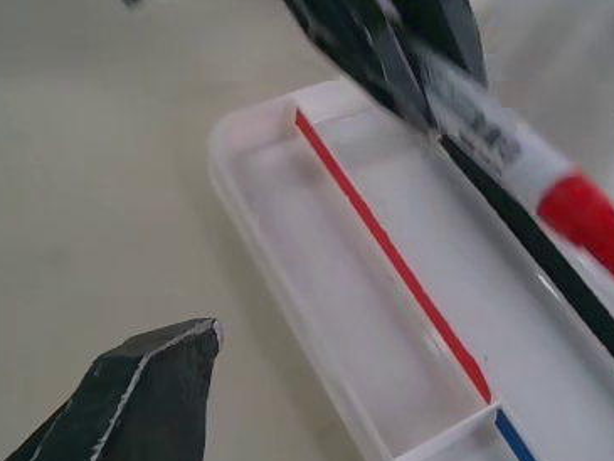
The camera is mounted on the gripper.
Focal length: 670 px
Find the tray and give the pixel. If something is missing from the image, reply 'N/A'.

(360, 271)

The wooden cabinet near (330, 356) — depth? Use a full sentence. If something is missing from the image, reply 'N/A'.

N/A

